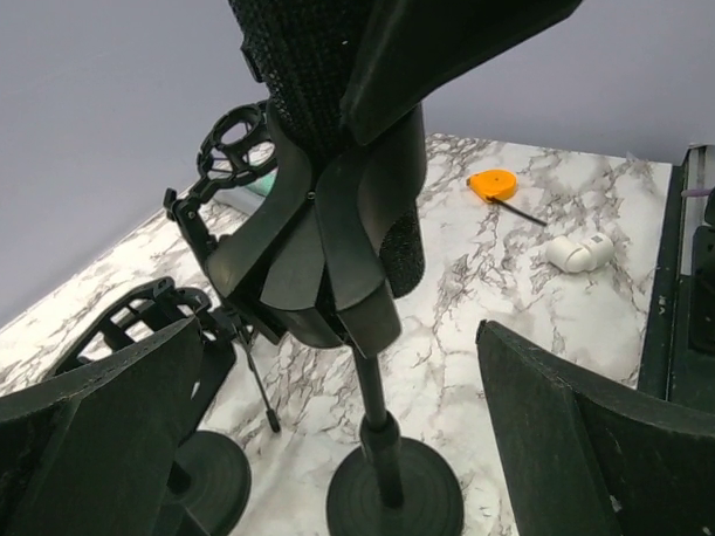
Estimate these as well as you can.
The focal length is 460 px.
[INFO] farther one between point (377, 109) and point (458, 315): point (458, 315)
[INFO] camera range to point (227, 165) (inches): 16
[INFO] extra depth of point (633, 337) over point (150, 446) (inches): 14
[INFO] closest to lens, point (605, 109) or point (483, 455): point (483, 455)
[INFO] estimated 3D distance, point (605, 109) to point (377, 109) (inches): 29
